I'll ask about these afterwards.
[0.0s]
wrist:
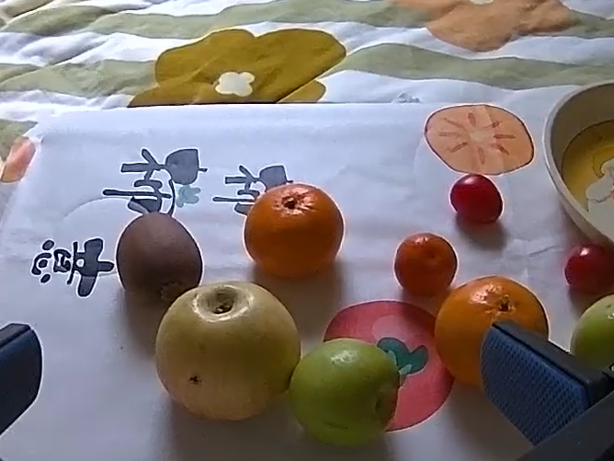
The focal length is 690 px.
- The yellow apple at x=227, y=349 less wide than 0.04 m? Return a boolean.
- false
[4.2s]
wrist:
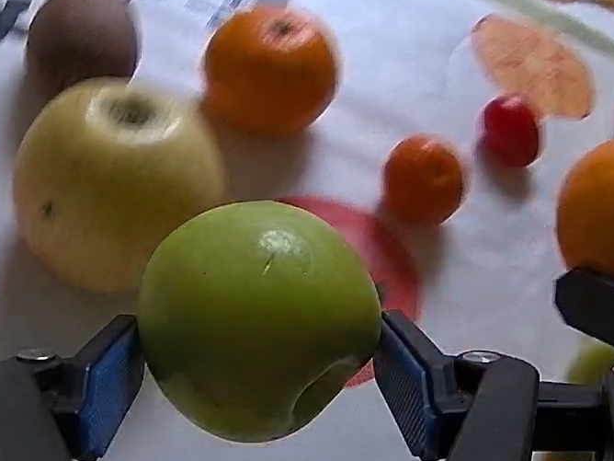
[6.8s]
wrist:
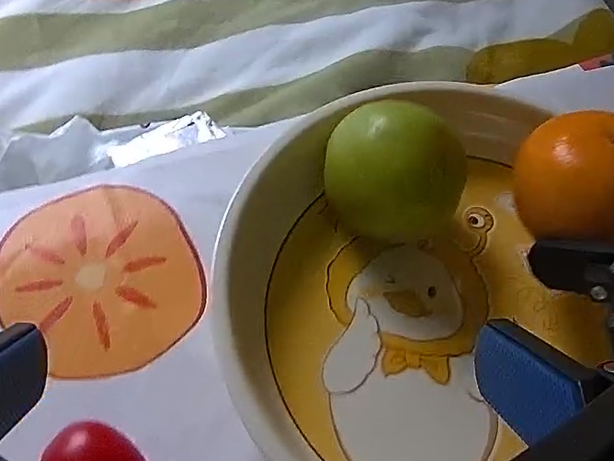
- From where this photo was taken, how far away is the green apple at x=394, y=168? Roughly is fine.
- Roughly 0.24 m from the viewpoint.
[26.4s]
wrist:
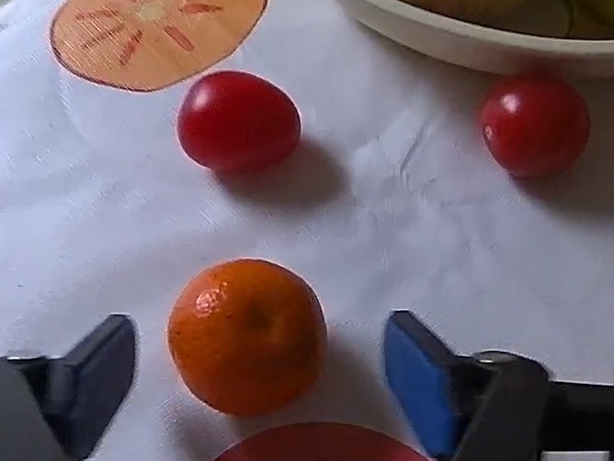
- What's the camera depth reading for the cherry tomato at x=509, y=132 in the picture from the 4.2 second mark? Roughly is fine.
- The depth is 0.31 m.
